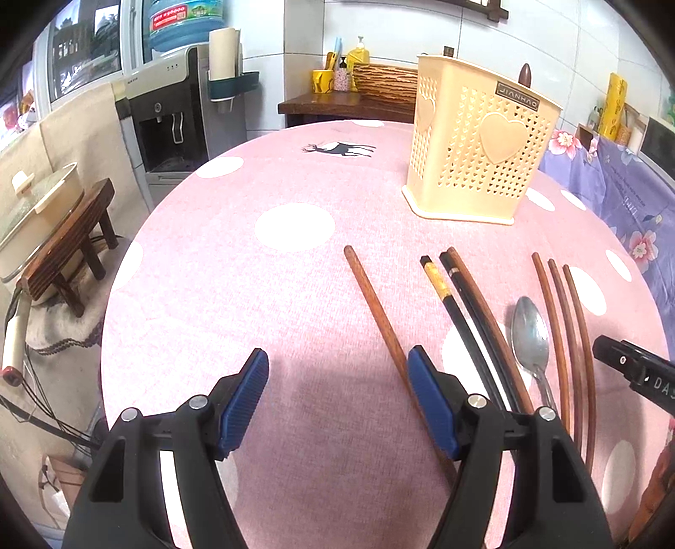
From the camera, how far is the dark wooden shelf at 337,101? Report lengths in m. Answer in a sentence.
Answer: The dark wooden shelf at 337,101 sits about 0.670 m away.
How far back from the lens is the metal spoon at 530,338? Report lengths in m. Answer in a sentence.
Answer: That's 0.134 m.
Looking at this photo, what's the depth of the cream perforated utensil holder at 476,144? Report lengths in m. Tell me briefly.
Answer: Approximately 0.175 m.
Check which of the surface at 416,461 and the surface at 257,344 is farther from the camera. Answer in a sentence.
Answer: The surface at 257,344 is farther.
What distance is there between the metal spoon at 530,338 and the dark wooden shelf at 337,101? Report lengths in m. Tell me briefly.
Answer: Roughly 0.820 m in a straight line.
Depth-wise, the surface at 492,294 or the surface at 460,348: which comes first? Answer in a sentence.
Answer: The closer one is the surface at 460,348.
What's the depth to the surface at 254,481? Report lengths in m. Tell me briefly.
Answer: 0.094 m from the camera.
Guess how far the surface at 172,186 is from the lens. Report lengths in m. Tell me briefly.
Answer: Approximately 0.722 m.
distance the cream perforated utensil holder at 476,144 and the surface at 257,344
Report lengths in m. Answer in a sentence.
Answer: My estimate is 0.230 m.
